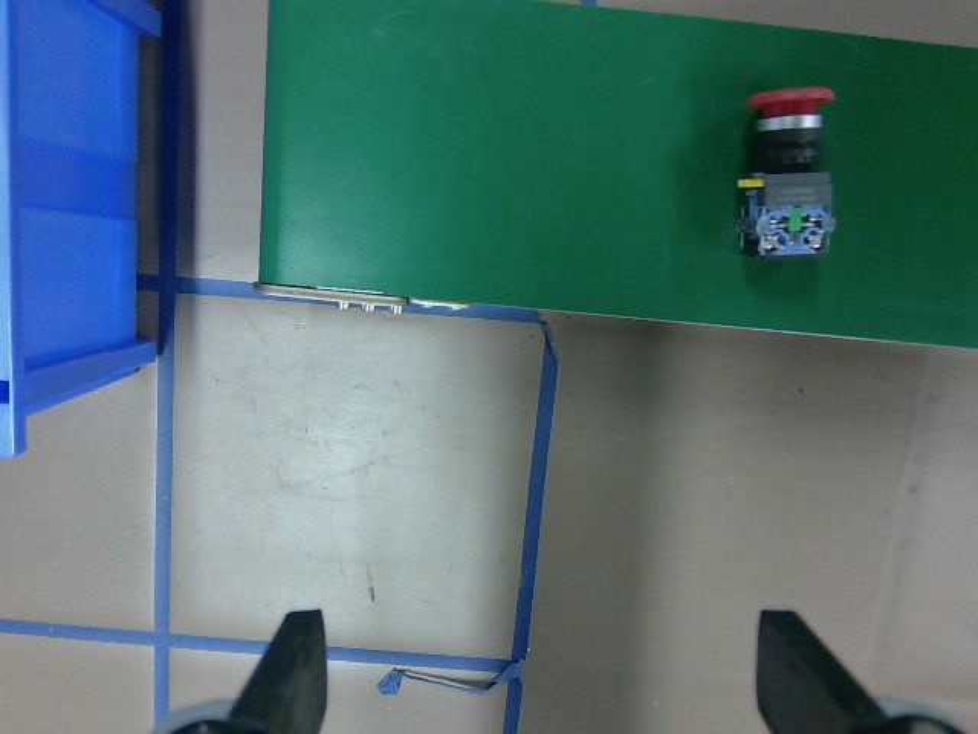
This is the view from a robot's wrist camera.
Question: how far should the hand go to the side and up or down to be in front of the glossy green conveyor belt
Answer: Left 0.3 cm, up 14.4 cm.

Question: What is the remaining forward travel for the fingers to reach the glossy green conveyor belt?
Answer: ~21.9 cm.

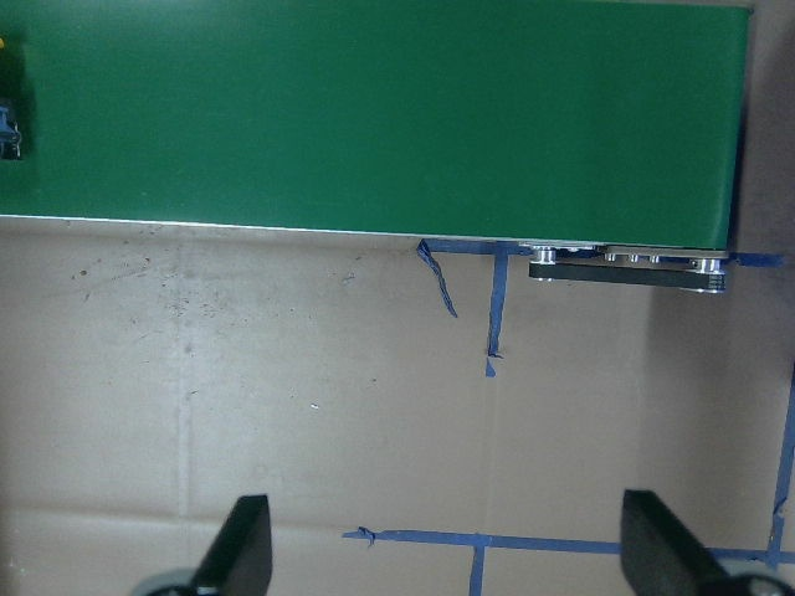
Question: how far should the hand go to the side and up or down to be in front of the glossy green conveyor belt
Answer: Right 4.3 cm, up 14.8 cm.

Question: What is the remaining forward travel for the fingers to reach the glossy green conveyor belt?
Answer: ~22.6 cm.

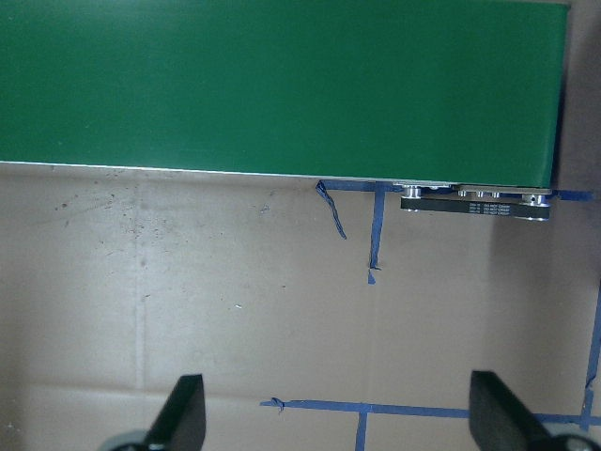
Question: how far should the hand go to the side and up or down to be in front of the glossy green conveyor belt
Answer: Right 7.5 cm, up 14.8 cm.

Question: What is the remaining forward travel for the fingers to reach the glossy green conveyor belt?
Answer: ~22.5 cm.

